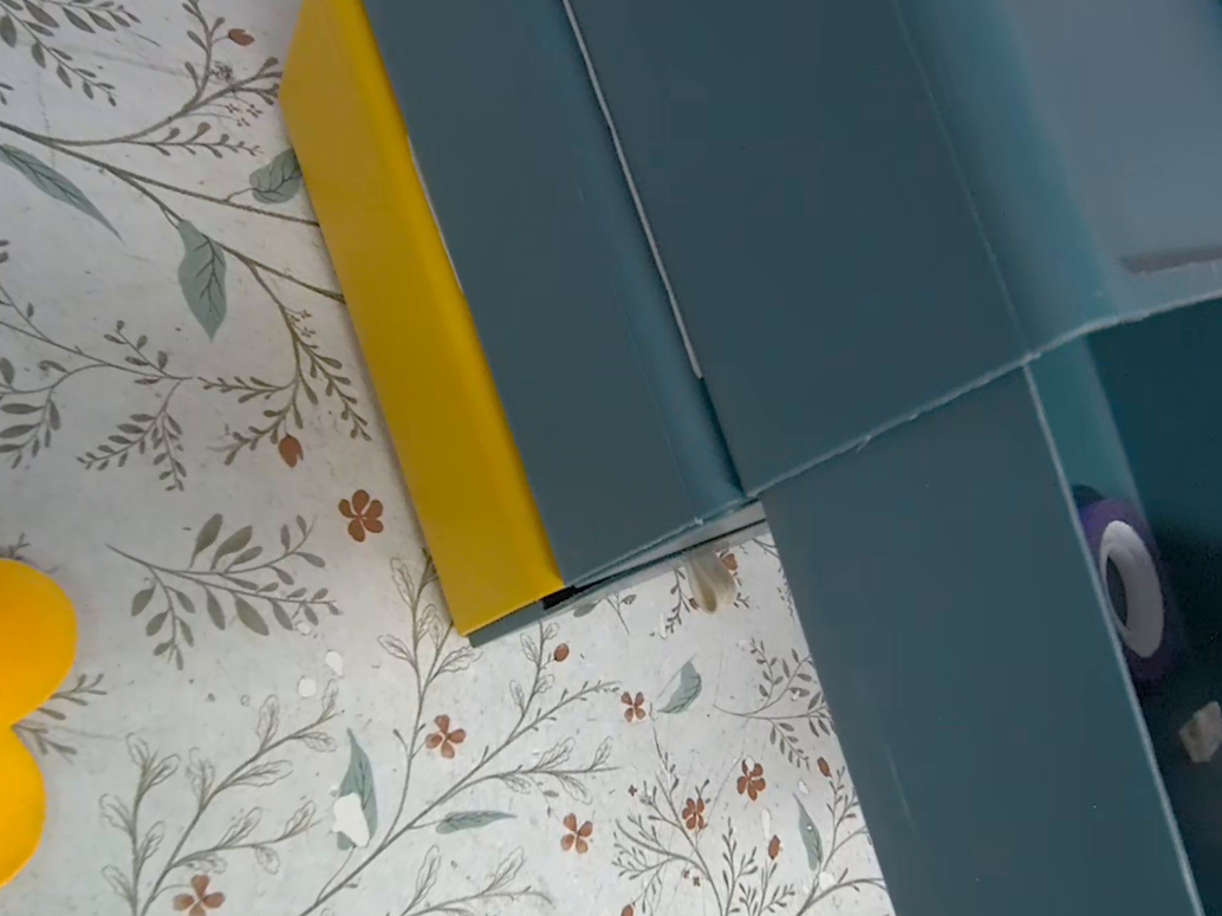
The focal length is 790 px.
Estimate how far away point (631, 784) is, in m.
0.31
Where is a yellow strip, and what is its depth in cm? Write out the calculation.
Position in the image: (461, 473)
Edge pixels: (302, 6), (511, 612)
Span in pixels = √((511 - 302)² + (612 - 6)²) = 641 px
Actual span ≈ 19.6 cm
Depth = focal length · actual span / span in pixels = 790 · 19.6 / 641 = 24.2 cm
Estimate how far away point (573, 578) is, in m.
0.22
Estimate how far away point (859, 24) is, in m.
0.12
